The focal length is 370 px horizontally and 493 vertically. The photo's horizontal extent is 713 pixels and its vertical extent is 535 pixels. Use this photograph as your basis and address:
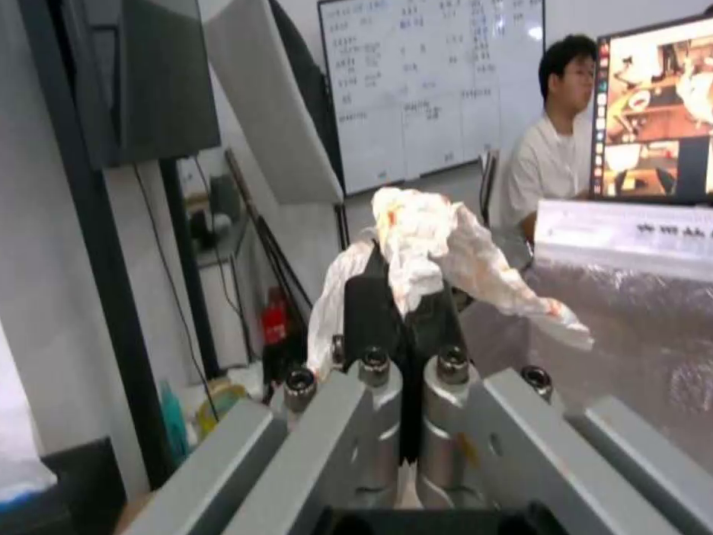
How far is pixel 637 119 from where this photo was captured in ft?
3.557

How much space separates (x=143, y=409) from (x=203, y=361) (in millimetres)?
602

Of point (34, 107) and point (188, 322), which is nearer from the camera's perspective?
point (34, 107)

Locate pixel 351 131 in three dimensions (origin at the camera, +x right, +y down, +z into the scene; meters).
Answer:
(-0.039, -0.742, 2.690)

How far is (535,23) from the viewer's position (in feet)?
9.442

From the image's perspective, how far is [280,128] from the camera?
153.1 centimetres

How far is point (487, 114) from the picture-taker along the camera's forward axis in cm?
297.8

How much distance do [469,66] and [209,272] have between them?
2.228 metres

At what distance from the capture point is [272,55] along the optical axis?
1.328 metres

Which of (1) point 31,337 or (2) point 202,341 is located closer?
(1) point 31,337

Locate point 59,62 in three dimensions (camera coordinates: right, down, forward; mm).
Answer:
(-454, -235, 559)

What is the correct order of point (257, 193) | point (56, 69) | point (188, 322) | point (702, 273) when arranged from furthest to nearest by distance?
point (257, 193)
point (188, 322)
point (56, 69)
point (702, 273)

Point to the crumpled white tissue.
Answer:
(446, 253)

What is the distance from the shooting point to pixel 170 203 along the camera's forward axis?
1161 mm

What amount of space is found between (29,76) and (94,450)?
49.3 centimetres

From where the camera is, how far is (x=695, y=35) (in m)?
0.999

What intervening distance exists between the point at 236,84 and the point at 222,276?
2.157ft

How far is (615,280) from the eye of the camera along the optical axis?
0.282 m
